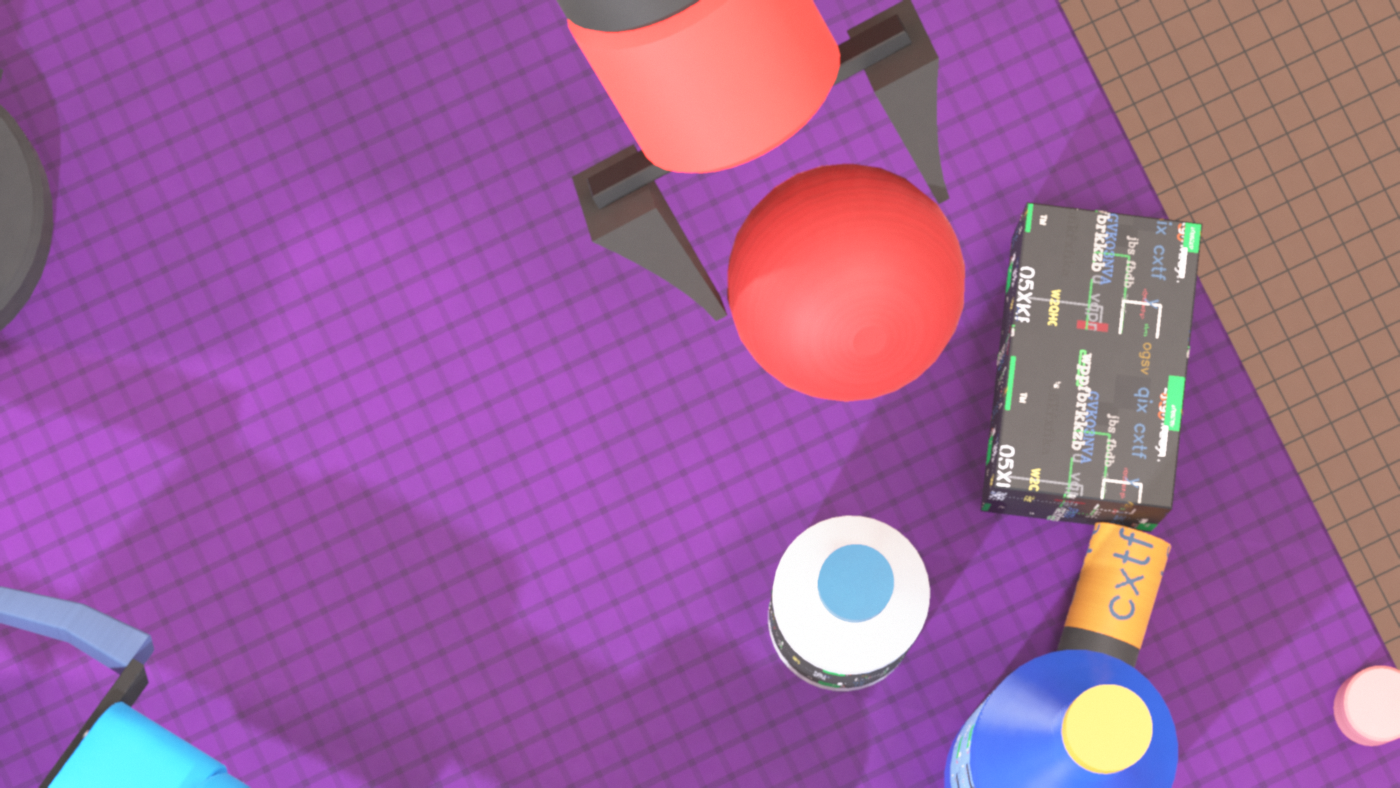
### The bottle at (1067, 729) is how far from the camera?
The bottle at (1067, 729) sits about 4.7 feet away.

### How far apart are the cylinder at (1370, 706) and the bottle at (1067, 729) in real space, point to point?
Best guess: 1.0 feet.

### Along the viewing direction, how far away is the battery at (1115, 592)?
Maybe 5.6 feet.

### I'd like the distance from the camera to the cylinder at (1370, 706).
5.6 feet, roughly.

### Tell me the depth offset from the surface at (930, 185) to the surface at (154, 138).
About 1.2 feet.

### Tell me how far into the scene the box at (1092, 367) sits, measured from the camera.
The camera is 5.5 feet from the box at (1092, 367).

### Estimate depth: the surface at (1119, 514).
5.6 feet from the camera.

